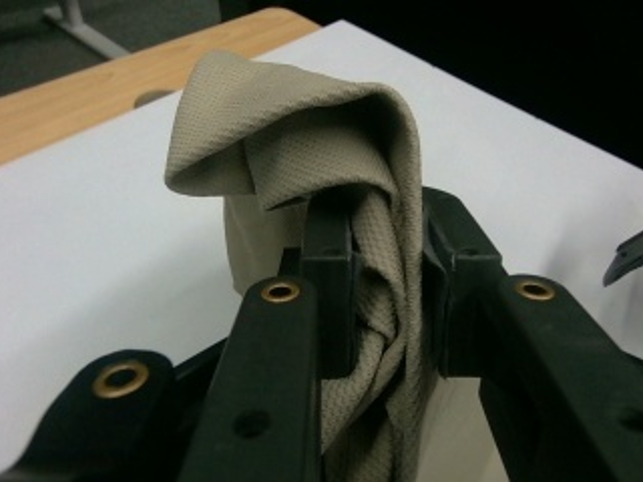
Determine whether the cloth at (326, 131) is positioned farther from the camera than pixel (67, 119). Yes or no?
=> no
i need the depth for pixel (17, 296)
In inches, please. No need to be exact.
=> roughly 9 in
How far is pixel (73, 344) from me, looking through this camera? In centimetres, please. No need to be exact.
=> roughly 23 cm
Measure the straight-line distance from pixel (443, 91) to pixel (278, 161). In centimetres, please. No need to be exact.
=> roughly 40 cm
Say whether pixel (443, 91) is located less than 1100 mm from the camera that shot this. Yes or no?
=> yes
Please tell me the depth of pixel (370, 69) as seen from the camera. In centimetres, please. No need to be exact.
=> roughly 46 cm
